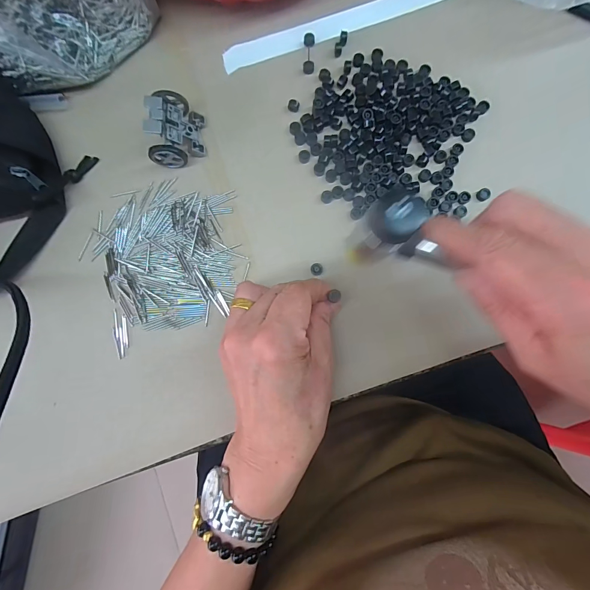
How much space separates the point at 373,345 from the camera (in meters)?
0.263

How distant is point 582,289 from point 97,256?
0.974 ft

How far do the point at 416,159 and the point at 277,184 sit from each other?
11.0cm

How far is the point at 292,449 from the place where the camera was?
0.198m

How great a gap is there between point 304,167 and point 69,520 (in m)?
1.206

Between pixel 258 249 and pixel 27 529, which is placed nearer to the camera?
pixel 258 249

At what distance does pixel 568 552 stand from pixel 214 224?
0.945ft

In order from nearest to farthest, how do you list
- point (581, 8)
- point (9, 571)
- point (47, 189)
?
point (47, 189) → point (581, 8) → point (9, 571)

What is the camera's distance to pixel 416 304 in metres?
0.262

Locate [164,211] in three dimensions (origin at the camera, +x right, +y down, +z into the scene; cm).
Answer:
(-10.3, -6.6, 26.8)

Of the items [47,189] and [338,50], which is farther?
[338,50]

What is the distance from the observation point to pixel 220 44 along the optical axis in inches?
11.32

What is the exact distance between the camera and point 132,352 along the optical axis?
25.7 cm

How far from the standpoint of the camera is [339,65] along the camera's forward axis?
0.899 feet

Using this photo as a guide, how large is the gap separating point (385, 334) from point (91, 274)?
0.760 feet

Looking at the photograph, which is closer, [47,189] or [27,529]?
[47,189]

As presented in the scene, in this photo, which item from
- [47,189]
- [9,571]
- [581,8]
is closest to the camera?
[47,189]

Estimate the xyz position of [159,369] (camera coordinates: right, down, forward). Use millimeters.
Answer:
(-101, 56, 255)

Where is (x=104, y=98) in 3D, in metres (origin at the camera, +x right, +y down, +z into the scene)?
(-0.158, -0.162, 0.281)

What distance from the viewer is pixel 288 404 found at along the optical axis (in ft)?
0.633

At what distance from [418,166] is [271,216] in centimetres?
12.1

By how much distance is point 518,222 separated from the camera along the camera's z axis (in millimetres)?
153

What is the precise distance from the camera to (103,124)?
277 millimetres
